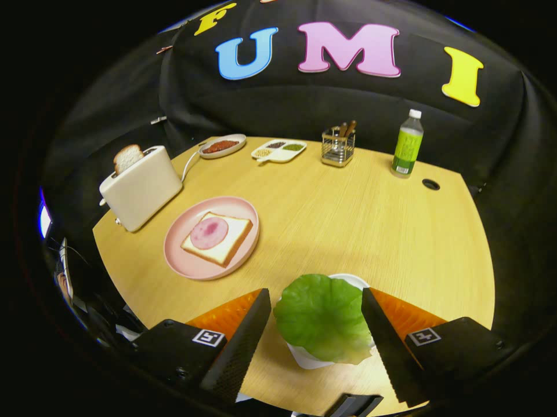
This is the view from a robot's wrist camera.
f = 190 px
(1) Tell me the distance from the viewpoint to the spot at pixel column 263, row 228. (Unit: mm) Roughly is fine. Leave out the unit.
Solution: 355
(2) In terms of depth, which comes first from the camera: the spot at pixel column 481, row 186 or the ruffled green lettuce leaf seen at column 322, row 317?
Solution: ruffled green lettuce leaf seen at column 322, row 317
(3) what is distance of the spot at pixel column 299, row 213 to the camera
(Unit: mm) Roughly is fine. Leave out the unit.
Solution: 373
(4) Please tell me the depth of the spot at pixel column 248, row 145 as seen from the camera. (Unit: mm) Roughly is fine. Leave out the unit.
Solution: 738
(5) The spot at pixel column 329, row 249 — depth? (Unit: mm) Roughly is fine. Leave out the unit.
Solution: 294
(6) Say the depth of the spot at pixel column 233, row 243. (Unit: mm) Roughly is fine. Leave out the unit.
Solution: 303
(7) please estimate depth for the spot at pixel column 441, row 190
(Unit: mm) Roughly is fine. Leave out the unit.
Solution: 360
